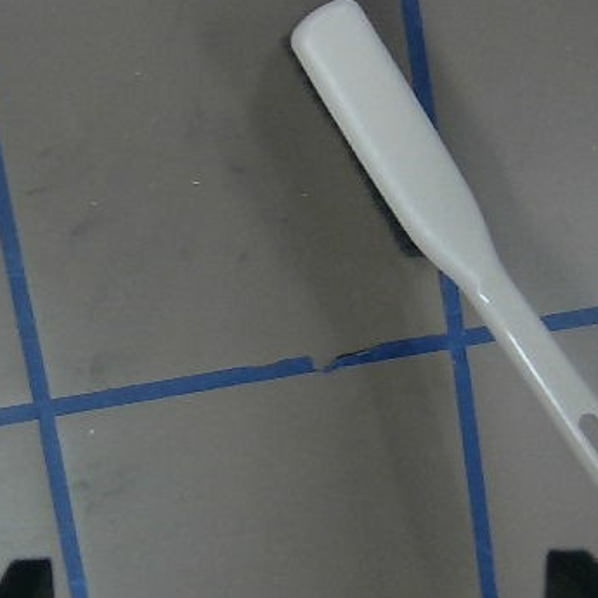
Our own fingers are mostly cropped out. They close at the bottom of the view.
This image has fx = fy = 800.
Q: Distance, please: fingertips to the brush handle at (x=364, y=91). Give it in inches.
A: approx 10.9 in
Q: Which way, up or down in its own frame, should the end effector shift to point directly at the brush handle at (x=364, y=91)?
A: up
